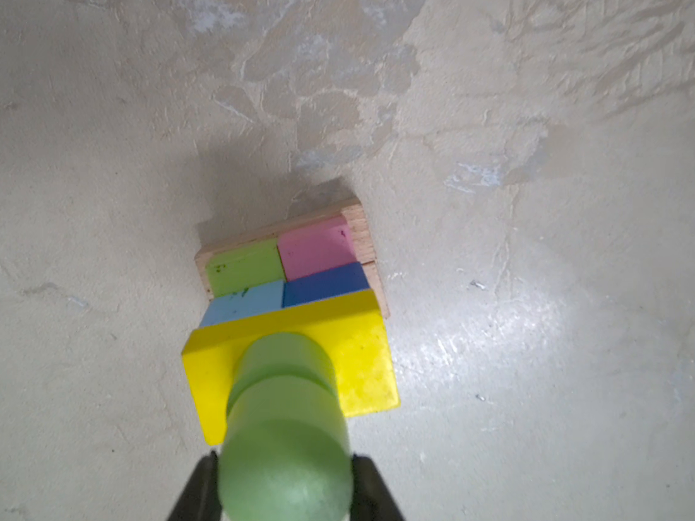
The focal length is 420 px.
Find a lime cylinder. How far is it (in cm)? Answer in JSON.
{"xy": [286, 453], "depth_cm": 8.8}
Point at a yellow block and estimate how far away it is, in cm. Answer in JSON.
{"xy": [341, 321], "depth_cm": 12.2}
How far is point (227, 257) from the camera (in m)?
0.171
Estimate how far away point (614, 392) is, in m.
0.201
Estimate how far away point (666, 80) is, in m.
0.177
